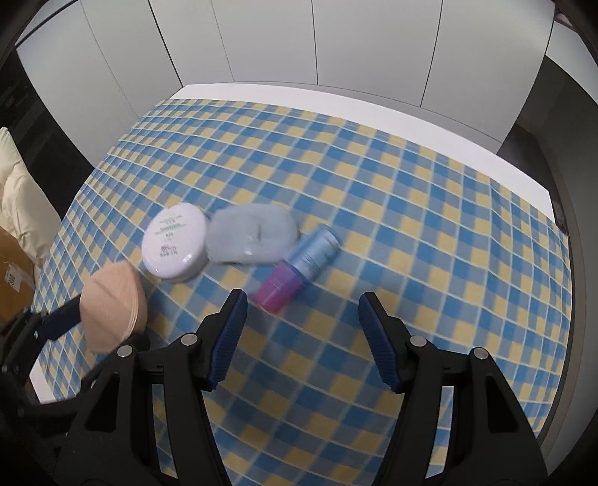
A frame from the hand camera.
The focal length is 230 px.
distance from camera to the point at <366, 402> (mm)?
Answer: ~98 mm.
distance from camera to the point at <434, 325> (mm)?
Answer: ~112 mm.
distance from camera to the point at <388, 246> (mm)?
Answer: ~137 mm.
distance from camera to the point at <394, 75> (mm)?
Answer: ~703 mm.
